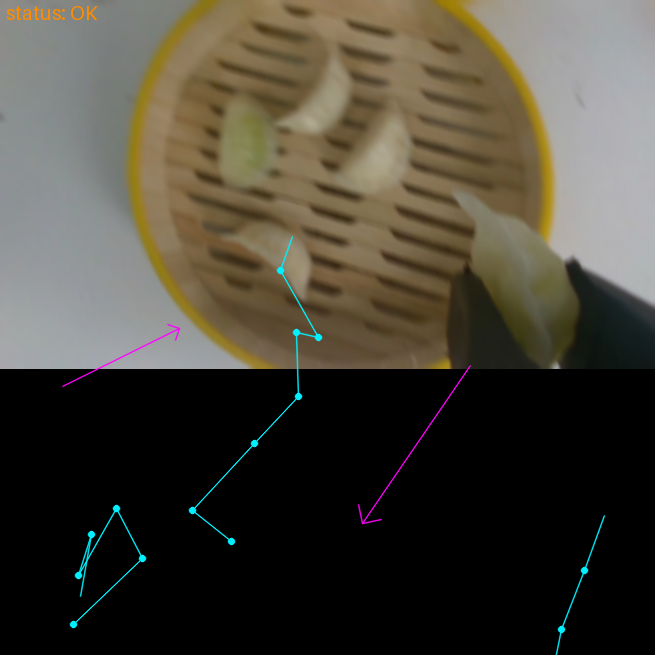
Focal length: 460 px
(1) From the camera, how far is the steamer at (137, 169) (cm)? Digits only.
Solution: 25.6
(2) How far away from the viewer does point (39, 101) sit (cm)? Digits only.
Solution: 32.3
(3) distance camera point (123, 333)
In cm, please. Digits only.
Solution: 31.3
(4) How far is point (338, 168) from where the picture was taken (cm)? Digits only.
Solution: 27.3
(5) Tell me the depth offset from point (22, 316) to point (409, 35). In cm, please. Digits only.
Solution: -4.9
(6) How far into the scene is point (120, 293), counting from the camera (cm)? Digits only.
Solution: 31.4
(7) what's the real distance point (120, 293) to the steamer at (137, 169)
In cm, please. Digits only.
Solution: 10.6
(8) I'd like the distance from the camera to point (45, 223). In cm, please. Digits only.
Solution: 32.0
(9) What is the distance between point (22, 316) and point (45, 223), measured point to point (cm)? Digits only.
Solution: 6.6
